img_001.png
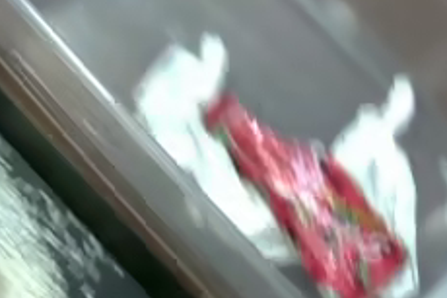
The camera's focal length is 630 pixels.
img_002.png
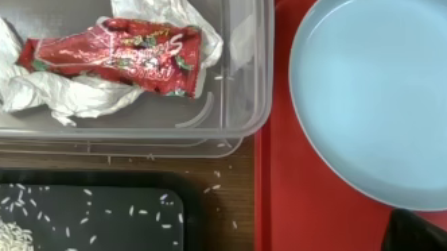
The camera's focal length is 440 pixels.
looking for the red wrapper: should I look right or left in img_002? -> Left
